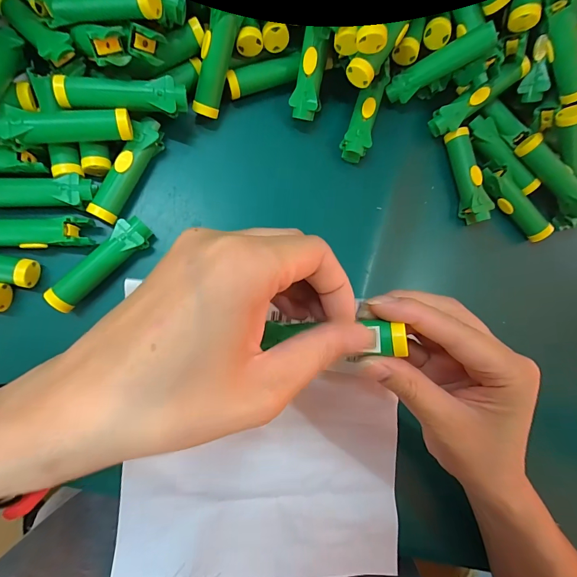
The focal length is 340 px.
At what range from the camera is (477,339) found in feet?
0.538

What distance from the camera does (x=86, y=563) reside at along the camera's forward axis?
0.236m

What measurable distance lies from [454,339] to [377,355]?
37 millimetres

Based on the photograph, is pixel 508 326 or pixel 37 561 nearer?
pixel 37 561

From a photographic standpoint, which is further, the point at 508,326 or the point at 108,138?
the point at 508,326

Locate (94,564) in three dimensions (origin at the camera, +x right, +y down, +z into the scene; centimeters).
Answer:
(-13.6, 19.4, 23.8)

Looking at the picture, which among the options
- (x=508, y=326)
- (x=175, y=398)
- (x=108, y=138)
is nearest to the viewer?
(x=175, y=398)

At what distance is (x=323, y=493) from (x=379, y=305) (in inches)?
7.24

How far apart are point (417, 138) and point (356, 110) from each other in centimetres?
6.5

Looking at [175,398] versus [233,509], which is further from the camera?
[233,509]

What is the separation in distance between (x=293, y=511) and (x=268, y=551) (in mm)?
32

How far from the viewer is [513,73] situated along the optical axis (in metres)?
0.272

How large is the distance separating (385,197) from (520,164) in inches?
4.60

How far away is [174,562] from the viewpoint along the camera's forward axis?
244 mm

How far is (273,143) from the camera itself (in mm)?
289

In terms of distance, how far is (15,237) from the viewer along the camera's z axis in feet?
0.755

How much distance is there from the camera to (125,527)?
24.3 centimetres

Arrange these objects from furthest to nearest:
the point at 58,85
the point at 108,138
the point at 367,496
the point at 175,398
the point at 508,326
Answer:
the point at 508,326
the point at 367,496
the point at 108,138
the point at 58,85
the point at 175,398

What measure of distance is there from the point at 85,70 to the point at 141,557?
341mm

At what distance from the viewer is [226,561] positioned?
248 millimetres

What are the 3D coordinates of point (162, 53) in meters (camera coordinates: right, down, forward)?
(-0.088, -0.163, 0.236)

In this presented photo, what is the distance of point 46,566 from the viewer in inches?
8.68

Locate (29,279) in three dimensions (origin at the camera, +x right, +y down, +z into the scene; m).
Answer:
(-0.178, -0.006, 0.233)
